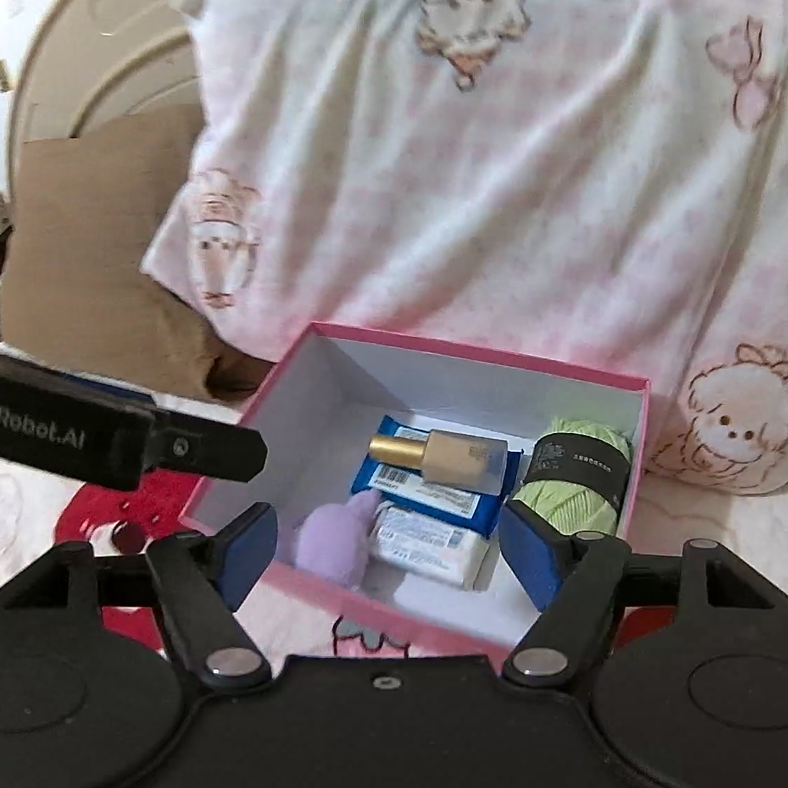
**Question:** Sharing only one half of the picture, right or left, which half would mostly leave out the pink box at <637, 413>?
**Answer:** left

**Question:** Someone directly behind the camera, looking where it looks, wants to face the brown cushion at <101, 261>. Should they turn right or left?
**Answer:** left

